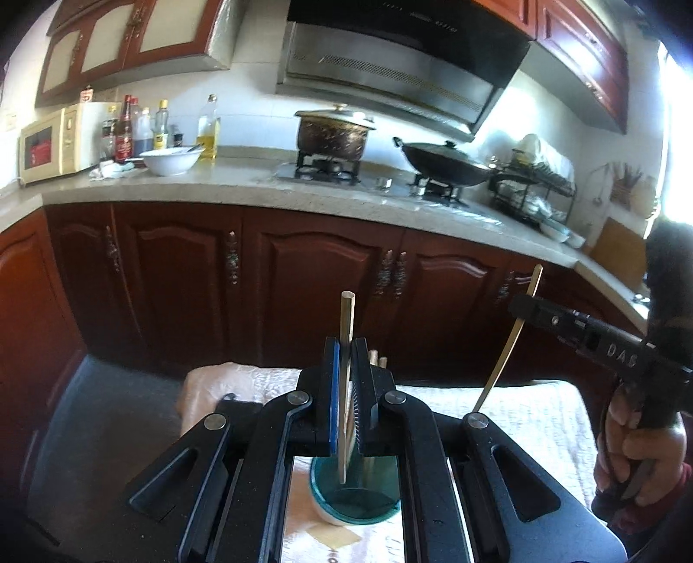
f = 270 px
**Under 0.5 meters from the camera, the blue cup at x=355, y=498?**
yep

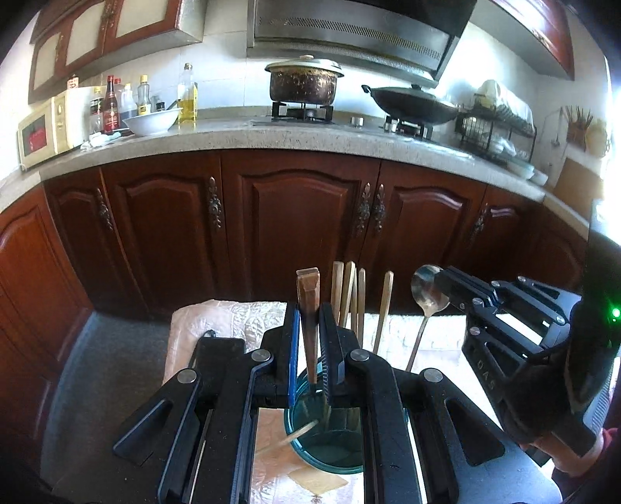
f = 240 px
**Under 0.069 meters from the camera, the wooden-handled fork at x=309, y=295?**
nope

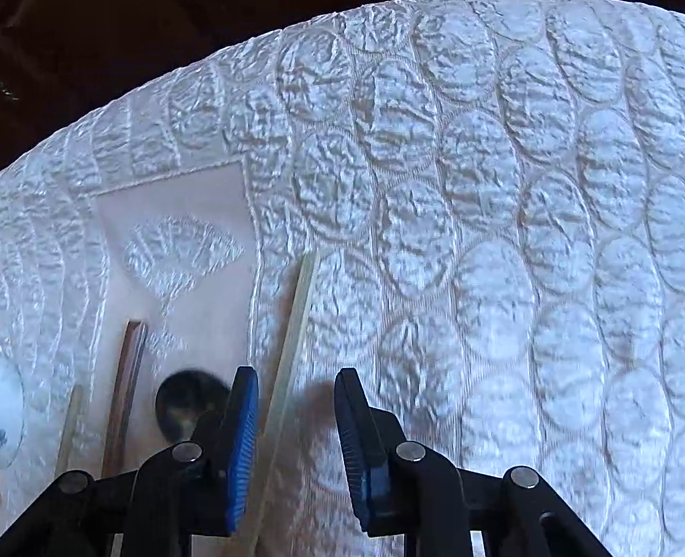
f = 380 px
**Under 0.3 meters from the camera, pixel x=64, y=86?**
nope

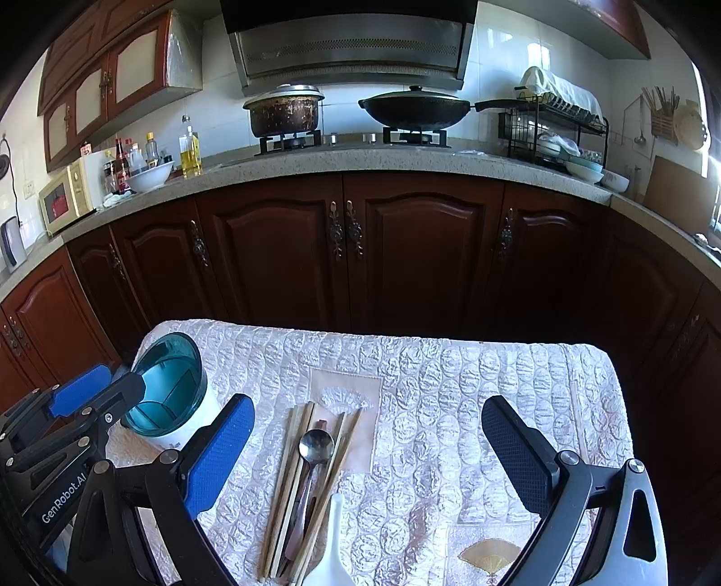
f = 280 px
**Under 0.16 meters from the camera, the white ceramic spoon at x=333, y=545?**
nope

